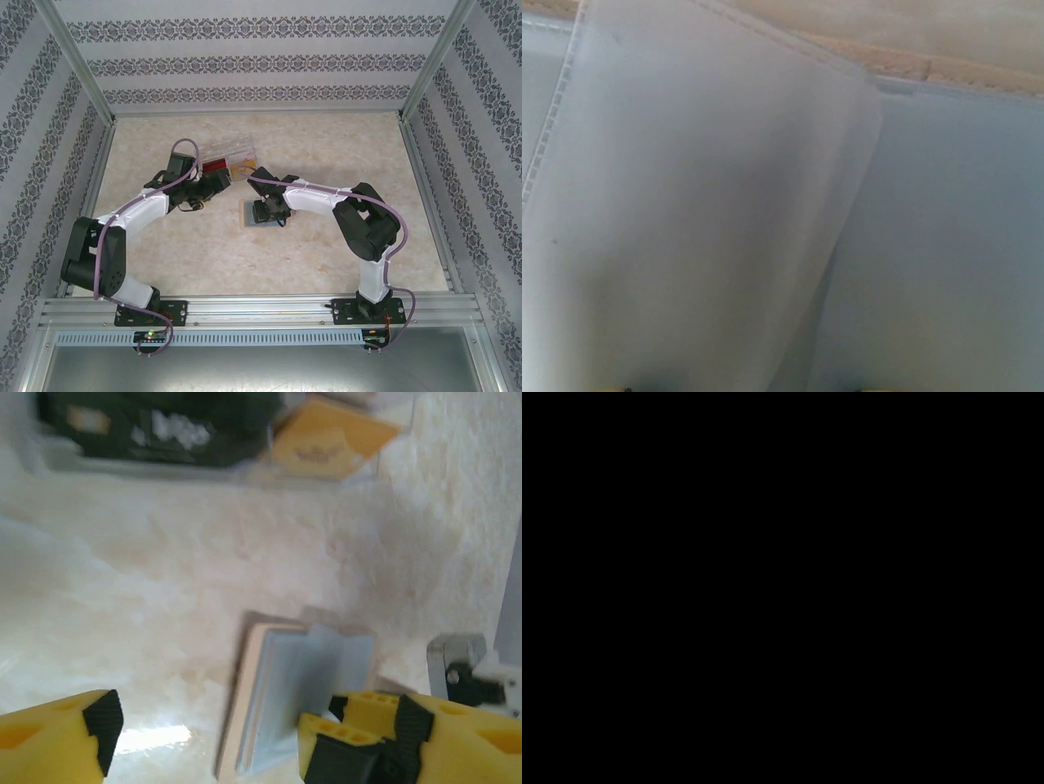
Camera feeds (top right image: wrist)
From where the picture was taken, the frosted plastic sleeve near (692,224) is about 84 mm away.
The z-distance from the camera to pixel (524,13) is 85 mm.
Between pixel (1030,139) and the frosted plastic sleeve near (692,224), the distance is 54 mm.
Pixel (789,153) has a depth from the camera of 82 mm.
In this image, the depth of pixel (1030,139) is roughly 83 mm.
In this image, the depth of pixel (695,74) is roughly 80 mm.
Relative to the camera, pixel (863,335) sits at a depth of 88 mm.
